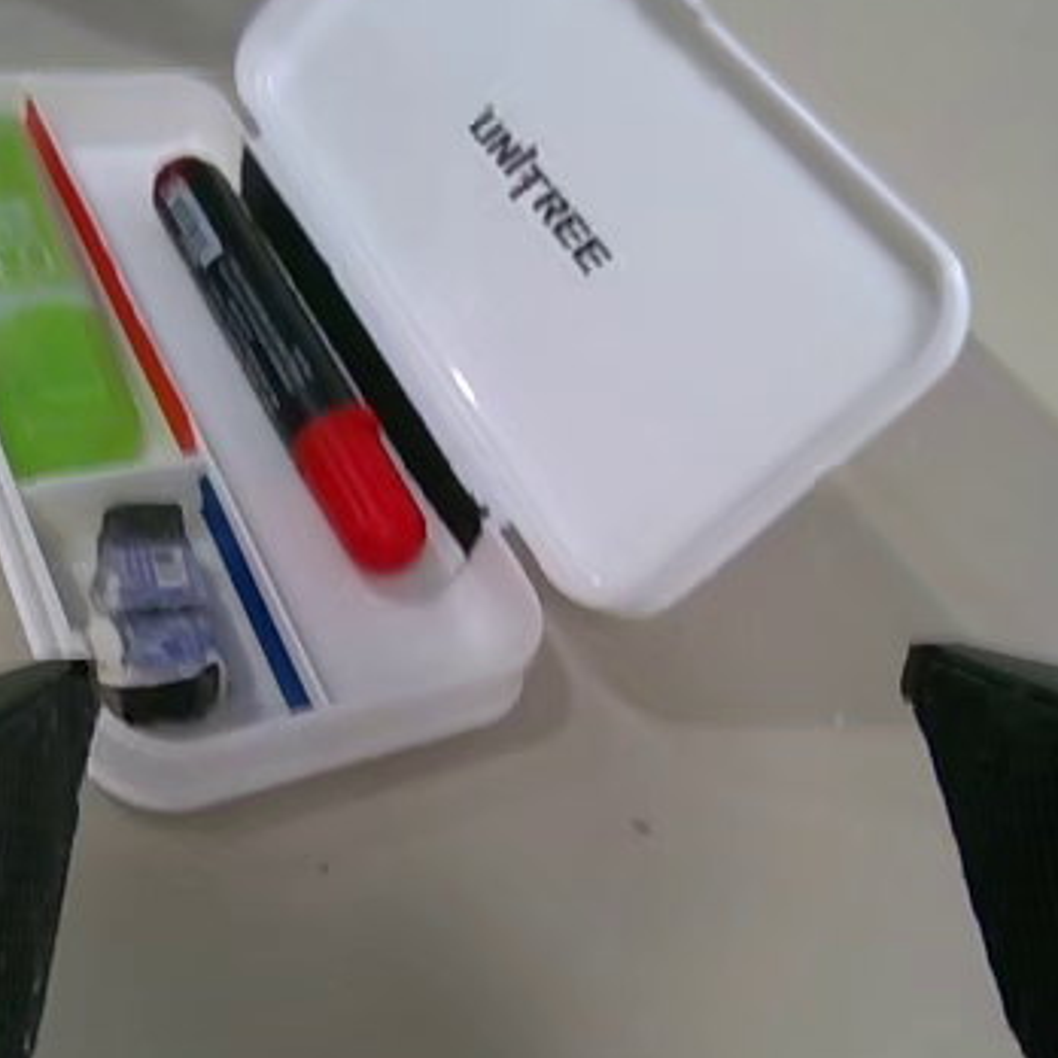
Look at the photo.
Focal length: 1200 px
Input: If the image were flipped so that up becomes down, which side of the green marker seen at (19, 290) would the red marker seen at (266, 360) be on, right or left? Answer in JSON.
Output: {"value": "right"}
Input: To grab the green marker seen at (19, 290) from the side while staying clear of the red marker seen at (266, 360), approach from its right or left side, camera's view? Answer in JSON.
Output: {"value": "left"}
